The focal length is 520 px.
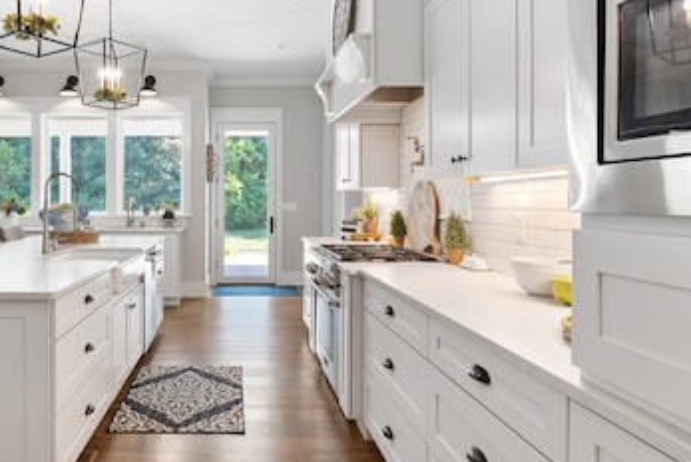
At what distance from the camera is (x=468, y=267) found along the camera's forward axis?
2728 mm

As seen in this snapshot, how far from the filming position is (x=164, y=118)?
6.18 meters

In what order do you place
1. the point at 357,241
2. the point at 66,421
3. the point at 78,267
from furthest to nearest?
the point at 357,241 > the point at 78,267 > the point at 66,421

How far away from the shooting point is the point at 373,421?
8.71ft

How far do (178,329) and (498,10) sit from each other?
12.4ft

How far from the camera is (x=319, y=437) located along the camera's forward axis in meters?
2.79

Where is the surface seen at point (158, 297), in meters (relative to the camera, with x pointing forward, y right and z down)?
(4.22, -1.58, 0.56)

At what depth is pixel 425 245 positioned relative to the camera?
3463 mm

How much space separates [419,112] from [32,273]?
253 centimetres

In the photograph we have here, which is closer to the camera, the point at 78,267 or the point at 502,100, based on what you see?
the point at 502,100

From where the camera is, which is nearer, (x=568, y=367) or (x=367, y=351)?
(x=568, y=367)

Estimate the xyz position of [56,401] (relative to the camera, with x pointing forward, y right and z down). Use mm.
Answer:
(1850, -1087, 645)

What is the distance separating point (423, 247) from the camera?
349 cm

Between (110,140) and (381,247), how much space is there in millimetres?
4175

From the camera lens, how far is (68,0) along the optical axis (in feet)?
13.0

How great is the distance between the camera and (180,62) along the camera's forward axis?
599 cm

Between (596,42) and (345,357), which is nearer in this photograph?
(596,42)

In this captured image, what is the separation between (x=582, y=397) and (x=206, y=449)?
195 centimetres

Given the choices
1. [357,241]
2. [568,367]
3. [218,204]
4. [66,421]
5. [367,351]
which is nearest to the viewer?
[568,367]

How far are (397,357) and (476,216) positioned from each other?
3.25 feet

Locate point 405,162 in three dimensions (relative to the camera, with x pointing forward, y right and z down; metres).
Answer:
(3.89, 0.39, -0.50)

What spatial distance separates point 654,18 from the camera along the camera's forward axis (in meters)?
0.95

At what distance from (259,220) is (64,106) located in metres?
2.98
